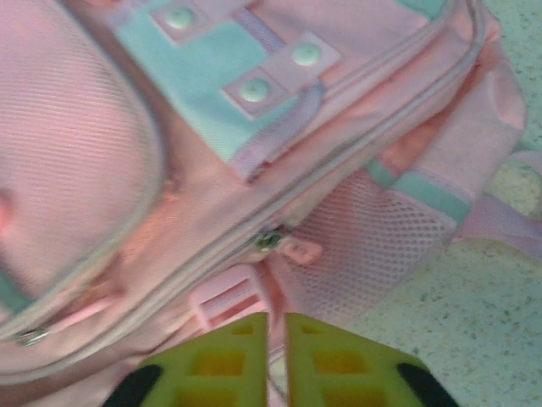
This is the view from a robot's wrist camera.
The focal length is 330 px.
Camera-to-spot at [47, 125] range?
15.1 cm
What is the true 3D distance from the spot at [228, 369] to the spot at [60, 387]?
13.0 cm
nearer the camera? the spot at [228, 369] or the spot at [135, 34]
the spot at [228, 369]
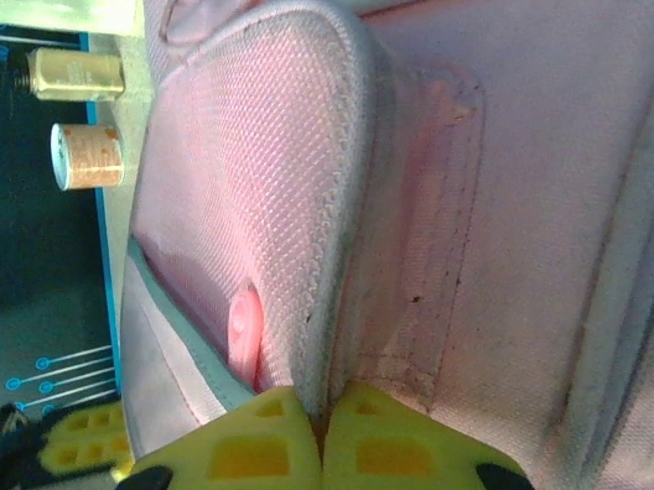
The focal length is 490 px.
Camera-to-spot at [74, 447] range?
21.8 cm
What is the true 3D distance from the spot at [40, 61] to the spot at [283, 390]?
51.6 cm
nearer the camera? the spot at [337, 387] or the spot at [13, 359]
the spot at [337, 387]
